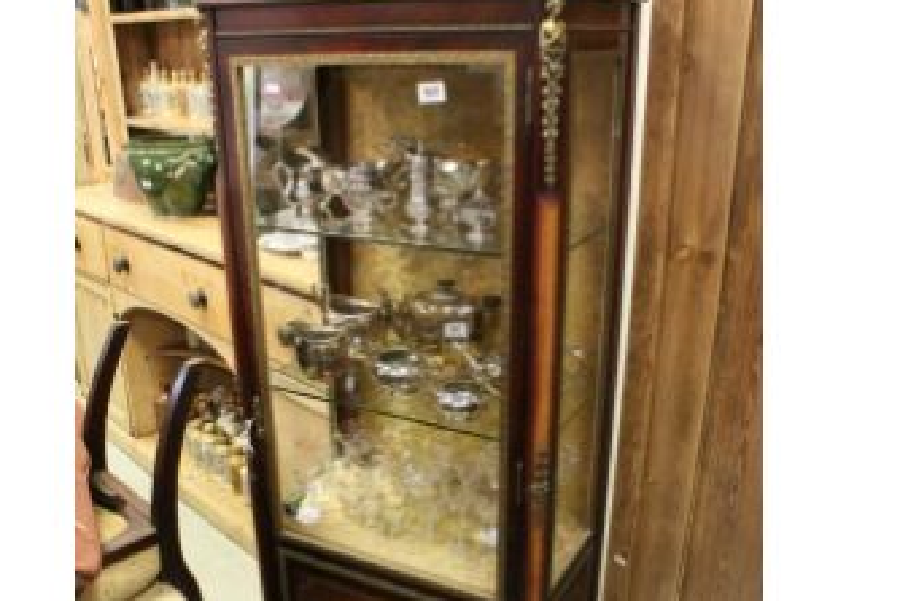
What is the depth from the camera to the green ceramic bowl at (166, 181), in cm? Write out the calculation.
Edge pixels: (128, 164), (216, 164)
Real size parallel to the image plane ≈ 25.5 cm
Size in the image = 216 − 128 = 88 px
Focal length ≈ 840 px
Depth = focal length × real size ÷ size in the image = 840 × 25.5 ÷ 88 = 243.4 cm
